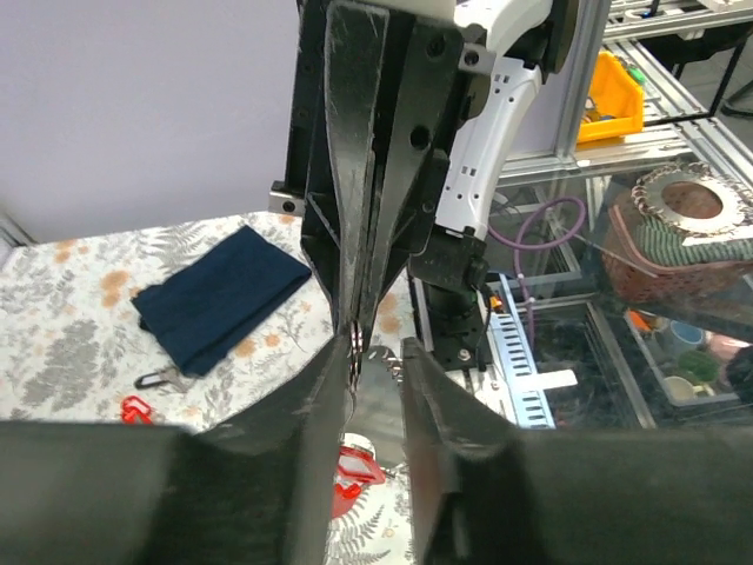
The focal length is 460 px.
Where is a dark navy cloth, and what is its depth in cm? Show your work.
Location: (210, 305)
Opposite edges: (160, 344), (269, 244)
Apparent span = √((269 − 160)² + (344 − 244)²) = 148 px
Actual span ≈ 21.7 cm
Distance from the camera = focal length × actual span ÷ apparent span = 460 × 21.7 ÷ 148 = 67.4 cm
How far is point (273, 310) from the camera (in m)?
0.664
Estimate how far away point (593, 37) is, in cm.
65.2
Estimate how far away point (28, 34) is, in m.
0.618
